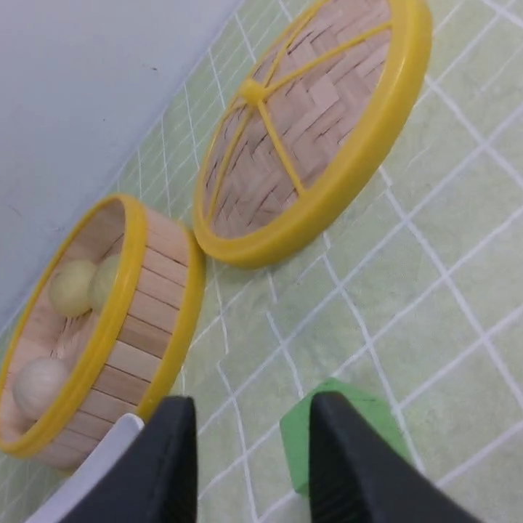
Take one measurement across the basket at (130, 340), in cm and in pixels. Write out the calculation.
True span ~ 20.2 cm
Edge pixels: (41, 461), (163, 216)
Apparent span = sqrt((163 - 41)**2 + (461 - 216)**2) = 274 px
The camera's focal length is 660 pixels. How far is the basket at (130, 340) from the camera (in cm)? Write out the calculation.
Depth = focal length * true span / apparent span = 660 * 20.2 / 274 = 48.7 cm
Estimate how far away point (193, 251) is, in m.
0.509
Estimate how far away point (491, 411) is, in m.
0.244
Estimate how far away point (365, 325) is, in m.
0.321
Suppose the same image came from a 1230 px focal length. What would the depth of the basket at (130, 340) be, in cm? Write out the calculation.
Depth = focal length * true span / apparent span = 1230 * 20.2 / 274 = 90.7 cm
